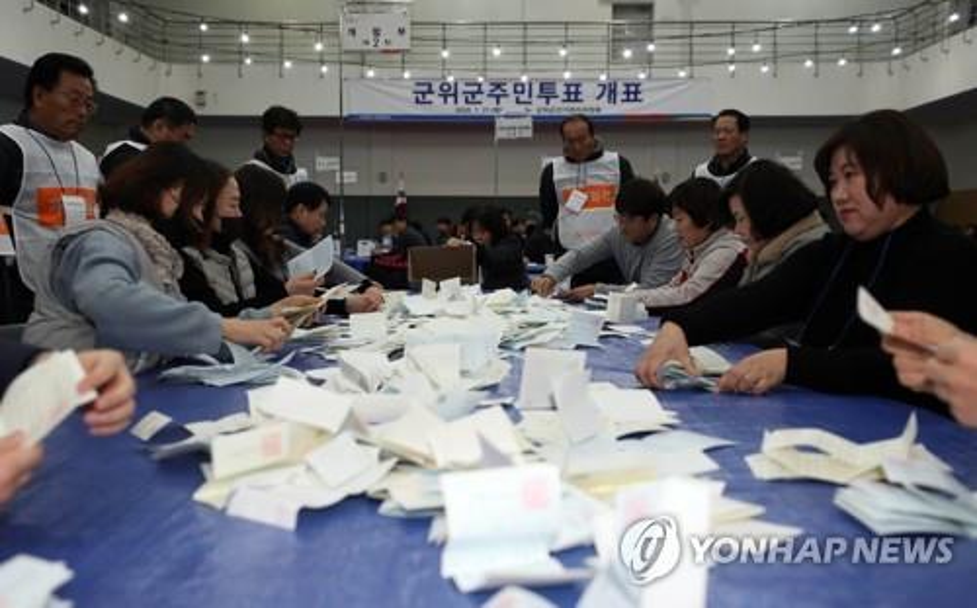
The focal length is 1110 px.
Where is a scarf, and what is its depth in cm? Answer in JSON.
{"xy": [153, 249], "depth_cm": 332.0}
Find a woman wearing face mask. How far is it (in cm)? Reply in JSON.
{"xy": [137, 274], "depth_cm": 317.5}
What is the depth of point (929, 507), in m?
2.032
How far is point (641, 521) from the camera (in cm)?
186.2
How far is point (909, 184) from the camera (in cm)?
298.6
